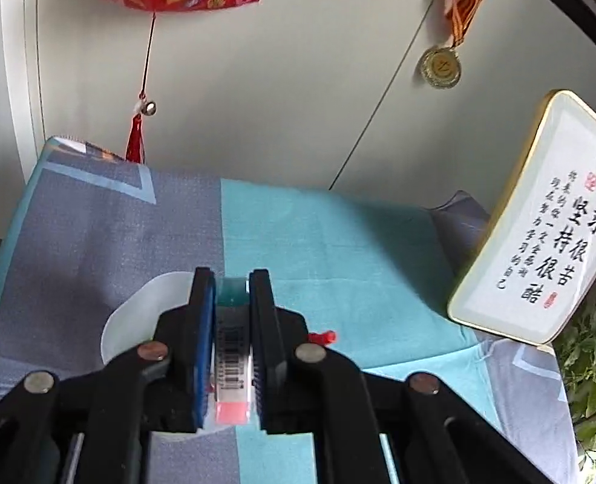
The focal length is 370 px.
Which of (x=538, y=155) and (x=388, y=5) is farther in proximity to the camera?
(x=388, y=5)

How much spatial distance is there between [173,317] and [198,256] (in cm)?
19.9

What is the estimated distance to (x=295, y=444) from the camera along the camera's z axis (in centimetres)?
23.3

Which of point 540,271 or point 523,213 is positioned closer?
point 523,213

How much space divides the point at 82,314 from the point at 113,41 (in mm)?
374

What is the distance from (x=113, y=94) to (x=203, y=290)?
0.48 meters

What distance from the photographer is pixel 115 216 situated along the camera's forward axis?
0.28 m

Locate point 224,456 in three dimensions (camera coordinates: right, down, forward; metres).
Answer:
(-0.041, 0.142, 0.211)

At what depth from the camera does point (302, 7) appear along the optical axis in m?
0.40

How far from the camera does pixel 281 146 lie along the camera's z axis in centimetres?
59.3

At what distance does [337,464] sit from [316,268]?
0.27m

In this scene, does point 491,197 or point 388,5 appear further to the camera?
point 491,197

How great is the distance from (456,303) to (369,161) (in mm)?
368

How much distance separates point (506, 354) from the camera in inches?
13.87

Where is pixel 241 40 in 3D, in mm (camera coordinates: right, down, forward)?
(-68, -261, 428)

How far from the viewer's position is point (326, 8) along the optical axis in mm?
406

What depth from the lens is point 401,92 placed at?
533mm

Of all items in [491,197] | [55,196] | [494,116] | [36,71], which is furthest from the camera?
[491,197]

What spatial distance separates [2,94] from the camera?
35.7 cm

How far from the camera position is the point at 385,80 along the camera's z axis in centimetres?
51.1

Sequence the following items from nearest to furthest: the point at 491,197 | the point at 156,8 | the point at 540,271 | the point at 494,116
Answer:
the point at 156,8
the point at 540,271
the point at 494,116
the point at 491,197

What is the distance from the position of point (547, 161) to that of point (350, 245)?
0.21 m

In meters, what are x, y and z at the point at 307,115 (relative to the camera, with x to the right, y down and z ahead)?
(0.017, -0.192, 0.547)
